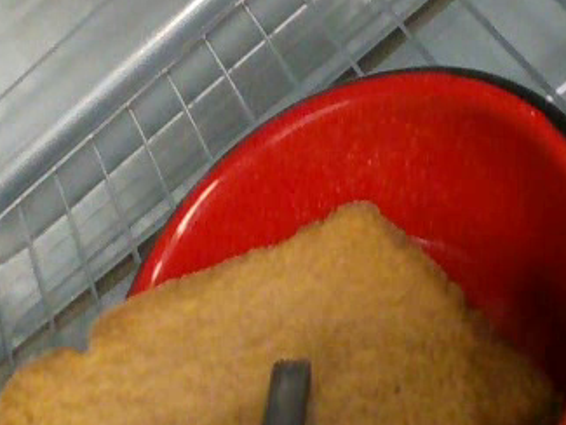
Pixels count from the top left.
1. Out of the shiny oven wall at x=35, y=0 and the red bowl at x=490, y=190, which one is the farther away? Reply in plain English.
The shiny oven wall is the more distant one.
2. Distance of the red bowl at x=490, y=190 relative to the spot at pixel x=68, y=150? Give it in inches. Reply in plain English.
Just about 10.2 in.
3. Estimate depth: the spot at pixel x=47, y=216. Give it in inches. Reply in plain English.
19.4 in or so.
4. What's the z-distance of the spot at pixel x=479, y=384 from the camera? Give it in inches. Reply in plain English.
The camera is 10.4 in from the spot at pixel x=479, y=384.
